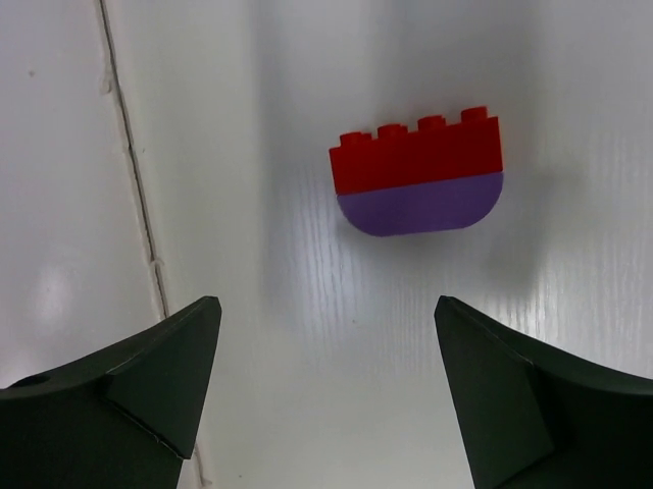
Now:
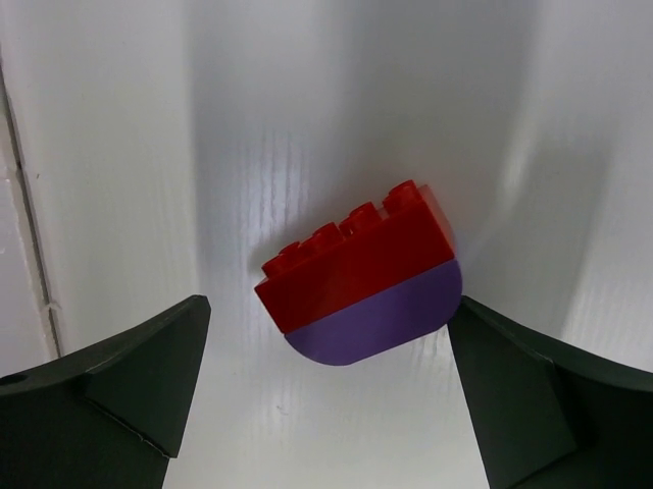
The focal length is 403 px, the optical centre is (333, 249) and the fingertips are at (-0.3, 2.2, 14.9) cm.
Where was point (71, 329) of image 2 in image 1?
[172, 283]
